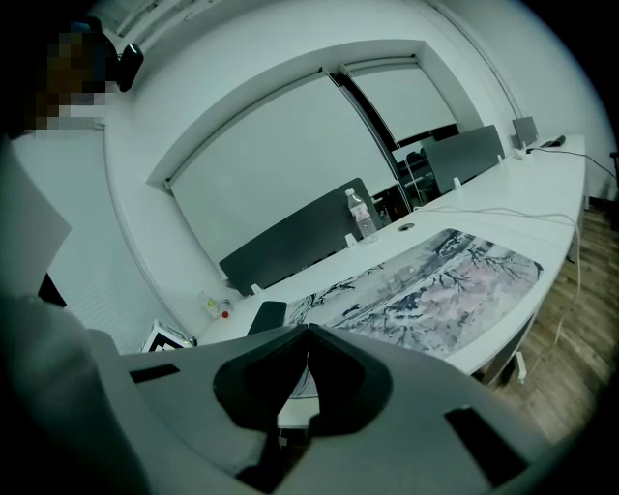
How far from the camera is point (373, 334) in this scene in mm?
224

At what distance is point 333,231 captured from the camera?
2.042 feet

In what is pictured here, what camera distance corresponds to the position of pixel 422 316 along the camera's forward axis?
19.5 cm

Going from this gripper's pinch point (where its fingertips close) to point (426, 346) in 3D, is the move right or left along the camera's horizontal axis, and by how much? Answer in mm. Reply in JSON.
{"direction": "right", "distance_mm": 171}

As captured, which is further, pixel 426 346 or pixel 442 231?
pixel 442 231

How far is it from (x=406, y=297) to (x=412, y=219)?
16.82 inches

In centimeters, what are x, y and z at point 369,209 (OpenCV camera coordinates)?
(25.9, -18.1, 58.7)

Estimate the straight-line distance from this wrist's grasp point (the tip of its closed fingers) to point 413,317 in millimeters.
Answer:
216

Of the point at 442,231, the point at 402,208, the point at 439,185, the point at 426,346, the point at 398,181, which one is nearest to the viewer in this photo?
the point at 426,346

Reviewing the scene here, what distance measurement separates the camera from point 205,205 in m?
0.777

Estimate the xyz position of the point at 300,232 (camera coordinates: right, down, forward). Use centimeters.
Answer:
(-4.0, -8.2, 62.8)

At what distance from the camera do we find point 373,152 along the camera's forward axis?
0.682 metres

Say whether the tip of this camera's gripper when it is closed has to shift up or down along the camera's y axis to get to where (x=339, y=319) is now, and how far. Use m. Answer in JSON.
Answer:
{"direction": "down", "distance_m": 0.096}

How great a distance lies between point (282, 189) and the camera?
74.8 cm

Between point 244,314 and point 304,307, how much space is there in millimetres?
335

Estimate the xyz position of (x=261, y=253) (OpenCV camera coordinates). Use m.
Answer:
(-0.225, 0.011, 0.664)

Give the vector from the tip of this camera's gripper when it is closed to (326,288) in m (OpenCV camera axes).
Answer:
(0.059, 0.063, 0.338)

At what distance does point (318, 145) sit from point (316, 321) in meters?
0.815

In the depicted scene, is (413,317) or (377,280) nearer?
(413,317)

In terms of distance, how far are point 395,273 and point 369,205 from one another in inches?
13.93

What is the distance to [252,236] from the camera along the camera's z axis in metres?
0.823

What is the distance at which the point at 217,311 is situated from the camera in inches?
27.88

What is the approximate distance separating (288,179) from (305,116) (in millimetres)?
379

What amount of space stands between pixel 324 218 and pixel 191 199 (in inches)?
34.27

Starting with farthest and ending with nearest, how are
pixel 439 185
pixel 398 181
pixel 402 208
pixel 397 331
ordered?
pixel 402 208, pixel 398 181, pixel 439 185, pixel 397 331

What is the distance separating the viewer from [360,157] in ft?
2.272
